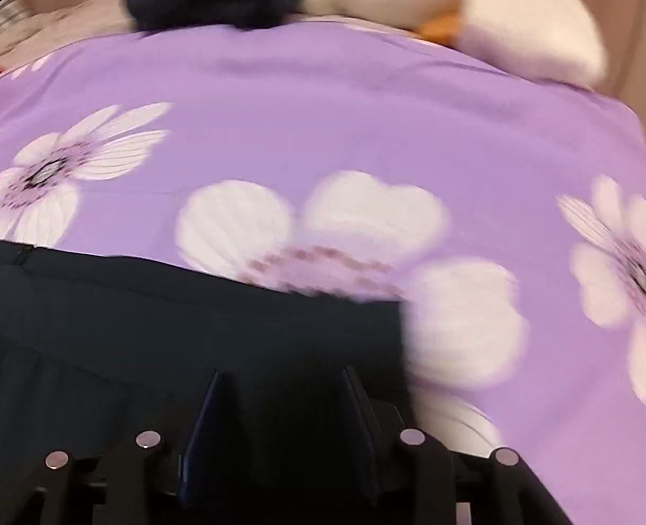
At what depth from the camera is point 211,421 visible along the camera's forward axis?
0.084m

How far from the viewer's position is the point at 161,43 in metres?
0.309

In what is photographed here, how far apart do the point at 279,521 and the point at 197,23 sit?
1.564 ft

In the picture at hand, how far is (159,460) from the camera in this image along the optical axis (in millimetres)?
60

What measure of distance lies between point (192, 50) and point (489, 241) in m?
0.373

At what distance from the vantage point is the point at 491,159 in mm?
266

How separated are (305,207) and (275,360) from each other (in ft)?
0.345

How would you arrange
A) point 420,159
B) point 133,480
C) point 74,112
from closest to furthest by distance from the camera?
point 133,480
point 420,159
point 74,112

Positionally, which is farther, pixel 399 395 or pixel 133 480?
pixel 399 395

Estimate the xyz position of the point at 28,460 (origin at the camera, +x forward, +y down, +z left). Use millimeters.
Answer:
(85, 93, 139)

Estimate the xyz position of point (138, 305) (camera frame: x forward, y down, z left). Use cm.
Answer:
(14.3, 2.0, 9.1)

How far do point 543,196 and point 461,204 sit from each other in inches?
4.26

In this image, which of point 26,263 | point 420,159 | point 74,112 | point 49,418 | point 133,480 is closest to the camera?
point 133,480

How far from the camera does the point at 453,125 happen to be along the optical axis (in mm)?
288

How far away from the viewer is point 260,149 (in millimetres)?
242

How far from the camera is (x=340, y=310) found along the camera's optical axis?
0.157 m

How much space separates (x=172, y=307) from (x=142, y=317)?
0.055ft

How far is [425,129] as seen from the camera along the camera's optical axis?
0.279 meters

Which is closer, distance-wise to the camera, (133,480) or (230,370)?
(133,480)

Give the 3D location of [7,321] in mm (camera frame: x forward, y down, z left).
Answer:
(125, 30, 188)

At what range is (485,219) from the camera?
0.715ft

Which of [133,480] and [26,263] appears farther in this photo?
[26,263]

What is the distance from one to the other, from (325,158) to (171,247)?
0.131m
